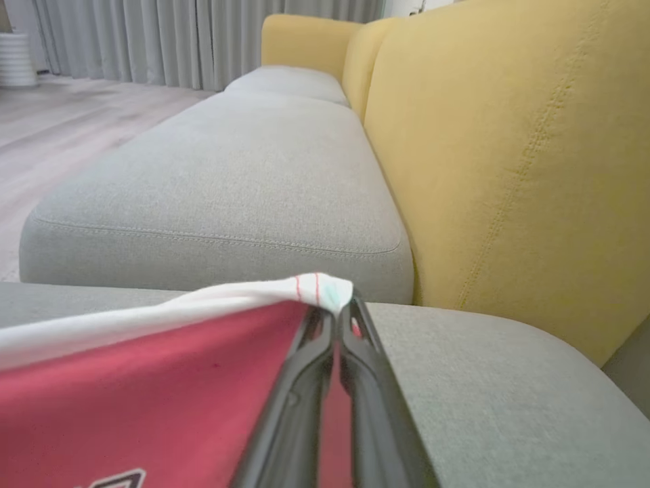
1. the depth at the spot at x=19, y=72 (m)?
2.441 m
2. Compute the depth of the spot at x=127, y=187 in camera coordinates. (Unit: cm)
48.1 cm
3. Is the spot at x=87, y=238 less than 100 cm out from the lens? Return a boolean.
true
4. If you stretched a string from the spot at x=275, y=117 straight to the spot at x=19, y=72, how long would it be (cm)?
272.7 cm
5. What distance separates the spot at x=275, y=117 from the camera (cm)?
90.6 cm
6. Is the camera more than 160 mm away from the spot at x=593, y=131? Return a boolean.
true
